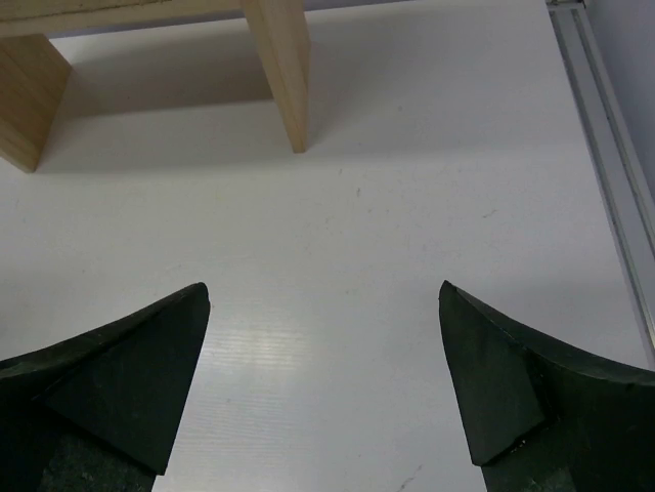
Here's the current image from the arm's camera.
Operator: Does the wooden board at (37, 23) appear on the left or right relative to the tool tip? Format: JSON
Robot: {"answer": "left"}
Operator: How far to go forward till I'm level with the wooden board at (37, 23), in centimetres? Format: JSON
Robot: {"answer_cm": 29.7}
